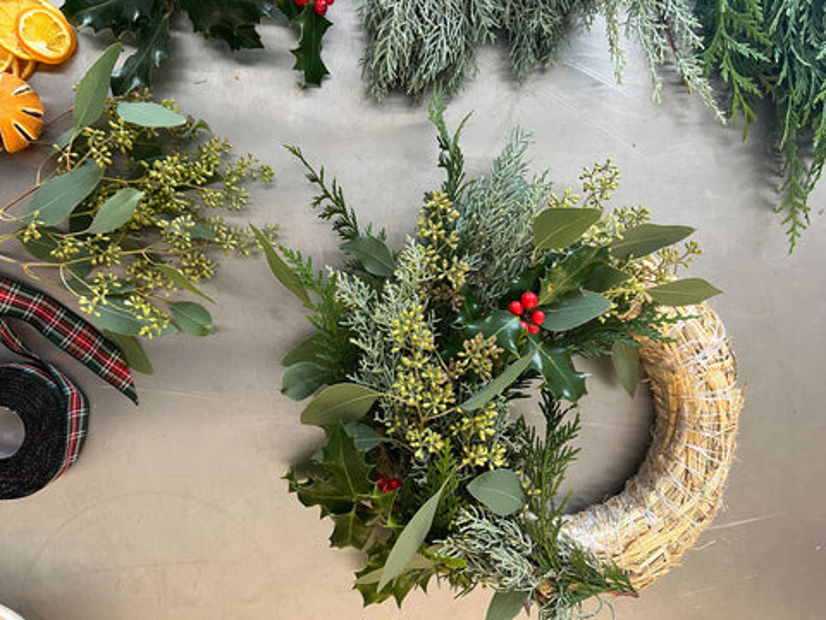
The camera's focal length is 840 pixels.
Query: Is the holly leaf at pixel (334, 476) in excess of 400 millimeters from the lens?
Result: Yes.
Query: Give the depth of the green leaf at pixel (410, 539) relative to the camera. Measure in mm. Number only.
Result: 561
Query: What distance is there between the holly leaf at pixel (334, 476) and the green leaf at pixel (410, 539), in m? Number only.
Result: 0.069
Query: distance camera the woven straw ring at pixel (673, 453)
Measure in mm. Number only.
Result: 682
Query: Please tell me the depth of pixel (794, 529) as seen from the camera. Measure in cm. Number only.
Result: 77.4
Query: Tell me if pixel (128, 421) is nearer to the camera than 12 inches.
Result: No.
